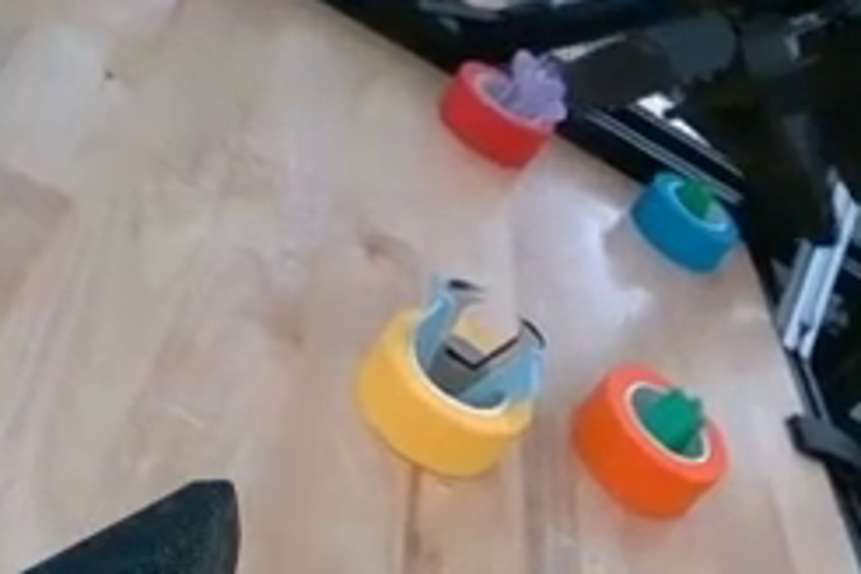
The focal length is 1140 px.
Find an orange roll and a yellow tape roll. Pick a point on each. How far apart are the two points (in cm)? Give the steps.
Orange roll: pixel (652, 477), depth ~ 44.7 cm
Yellow tape roll: pixel (453, 435), depth ~ 39.4 cm
Gap across the image ~ 8.0 cm
Depth gap = 44.7 - 39.4 = 5.3 cm
Straight-line distance = sqrt(gap across the image**2 + depth gap**2) = sqrt(8.0**2 + 5.3**2) = 9.6 cm
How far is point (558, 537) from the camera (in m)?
0.413
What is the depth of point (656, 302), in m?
0.606
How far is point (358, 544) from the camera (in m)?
0.356
